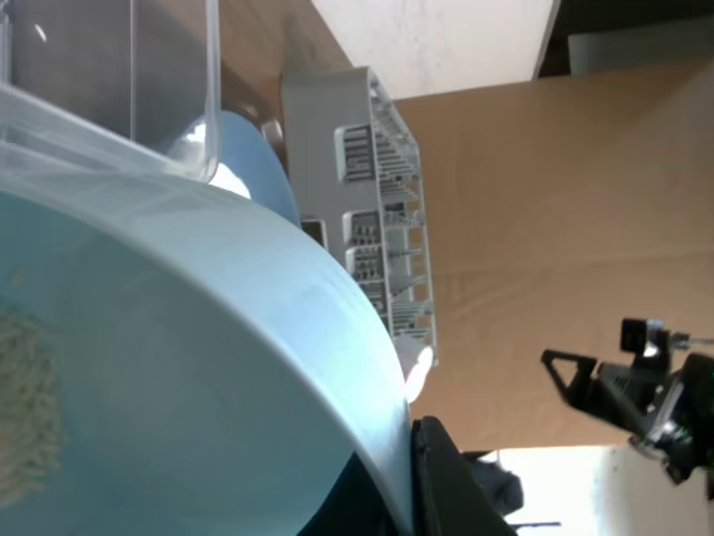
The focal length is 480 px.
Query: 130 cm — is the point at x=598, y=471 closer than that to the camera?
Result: No.
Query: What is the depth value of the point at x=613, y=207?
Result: 98.4 cm, roughly.
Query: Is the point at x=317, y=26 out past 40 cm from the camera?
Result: Yes.
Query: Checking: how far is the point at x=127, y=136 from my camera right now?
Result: Around 30.4 cm.
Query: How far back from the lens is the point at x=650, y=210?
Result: Depth: 96.2 cm.
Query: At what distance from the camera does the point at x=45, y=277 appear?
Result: I'd estimate 11.8 cm.
